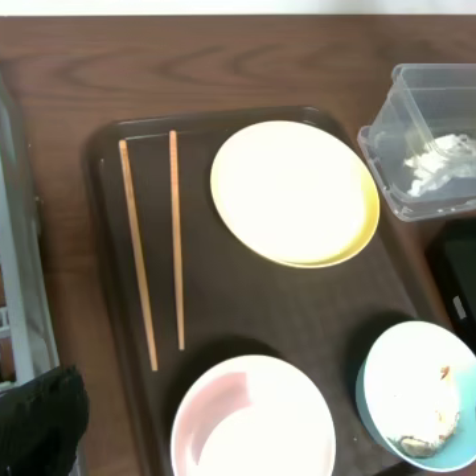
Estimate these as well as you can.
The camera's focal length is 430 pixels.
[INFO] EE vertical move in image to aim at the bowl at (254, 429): Down.
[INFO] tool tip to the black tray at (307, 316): 13 in.
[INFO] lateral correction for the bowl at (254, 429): Left.
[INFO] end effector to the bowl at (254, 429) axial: 7 in.
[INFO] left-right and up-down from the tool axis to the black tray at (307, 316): Right: 1 in, down: 7 in.
